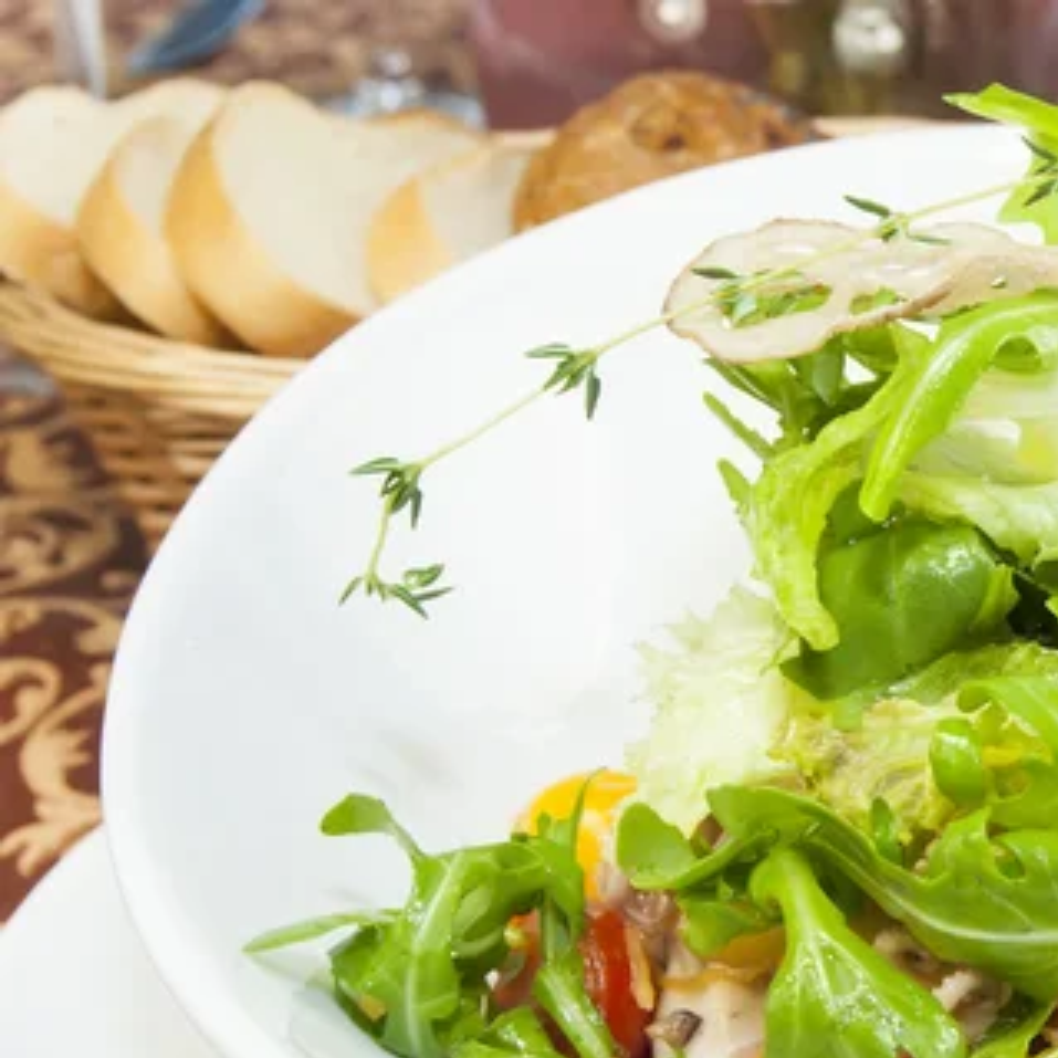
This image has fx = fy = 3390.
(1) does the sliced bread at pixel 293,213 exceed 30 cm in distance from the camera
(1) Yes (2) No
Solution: 1
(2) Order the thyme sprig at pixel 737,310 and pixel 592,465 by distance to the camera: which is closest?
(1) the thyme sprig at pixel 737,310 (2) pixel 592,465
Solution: 1
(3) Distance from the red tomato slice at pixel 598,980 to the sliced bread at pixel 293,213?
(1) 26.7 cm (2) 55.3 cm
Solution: 1
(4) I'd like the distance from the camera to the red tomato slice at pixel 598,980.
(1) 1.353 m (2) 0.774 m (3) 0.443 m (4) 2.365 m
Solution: 3
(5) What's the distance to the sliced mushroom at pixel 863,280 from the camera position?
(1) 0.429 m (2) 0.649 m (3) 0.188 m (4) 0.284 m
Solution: 1
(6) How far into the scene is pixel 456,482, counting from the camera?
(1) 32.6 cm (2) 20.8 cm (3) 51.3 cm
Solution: 3
